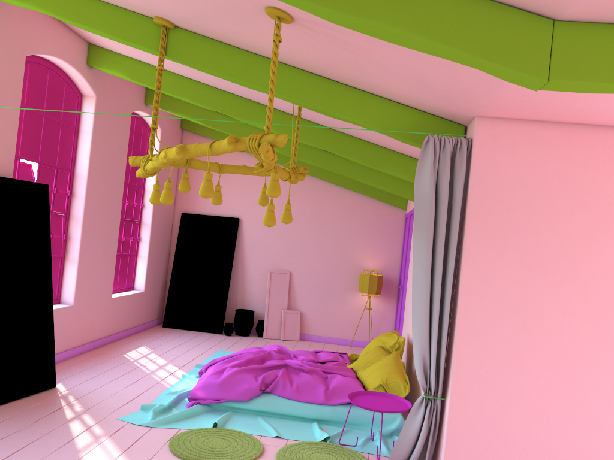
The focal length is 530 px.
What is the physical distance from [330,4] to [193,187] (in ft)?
27.4

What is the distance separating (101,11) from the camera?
470cm

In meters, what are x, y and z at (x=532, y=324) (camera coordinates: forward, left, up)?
(3.94, -1.67, -0.66)

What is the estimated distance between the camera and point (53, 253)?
22.4 feet

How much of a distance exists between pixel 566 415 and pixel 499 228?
4.75 feet

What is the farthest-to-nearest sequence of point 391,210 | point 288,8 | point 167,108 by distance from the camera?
point 391,210 → point 167,108 → point 288,8

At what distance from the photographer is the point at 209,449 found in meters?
4.48

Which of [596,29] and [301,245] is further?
[301,245]

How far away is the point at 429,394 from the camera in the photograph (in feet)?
13.7

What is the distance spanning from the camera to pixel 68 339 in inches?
278

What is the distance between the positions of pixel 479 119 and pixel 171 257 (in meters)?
7.66

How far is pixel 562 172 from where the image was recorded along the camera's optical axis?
3942 mm

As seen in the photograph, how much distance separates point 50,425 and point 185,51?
3517 millimetres

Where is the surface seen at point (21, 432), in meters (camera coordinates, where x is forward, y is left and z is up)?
(4.51, 2.42, -1.67)

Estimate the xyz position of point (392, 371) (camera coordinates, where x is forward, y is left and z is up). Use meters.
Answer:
(5.78, -0.93, -1.47)

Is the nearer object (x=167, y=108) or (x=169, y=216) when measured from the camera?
(x=167, y=108)

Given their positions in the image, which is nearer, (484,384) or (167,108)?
(484,384)

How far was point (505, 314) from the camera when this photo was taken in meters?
3.96

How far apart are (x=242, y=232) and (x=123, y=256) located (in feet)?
7.64

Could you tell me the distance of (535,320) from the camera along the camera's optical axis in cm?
394

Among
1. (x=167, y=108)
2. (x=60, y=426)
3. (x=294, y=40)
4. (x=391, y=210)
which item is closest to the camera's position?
(x=294, y=40)

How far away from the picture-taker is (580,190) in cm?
393

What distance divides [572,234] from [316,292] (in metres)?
6.56
